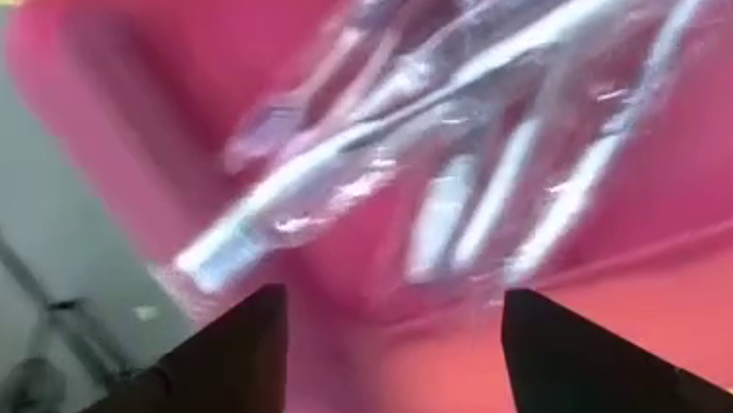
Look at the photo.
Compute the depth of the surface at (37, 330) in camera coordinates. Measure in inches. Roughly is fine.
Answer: About 65 in.
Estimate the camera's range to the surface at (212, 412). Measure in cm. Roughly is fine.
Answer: About 6 cm.
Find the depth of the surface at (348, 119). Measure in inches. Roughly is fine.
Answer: About 8 in.
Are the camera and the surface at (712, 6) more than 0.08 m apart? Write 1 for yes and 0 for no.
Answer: 1
